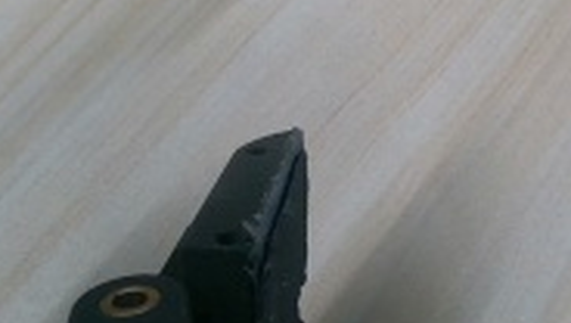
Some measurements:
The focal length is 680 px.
- range to point 7,116: 143 mm
- range to point 339,299: 131 mm
- range to point 60,194: 137 mm
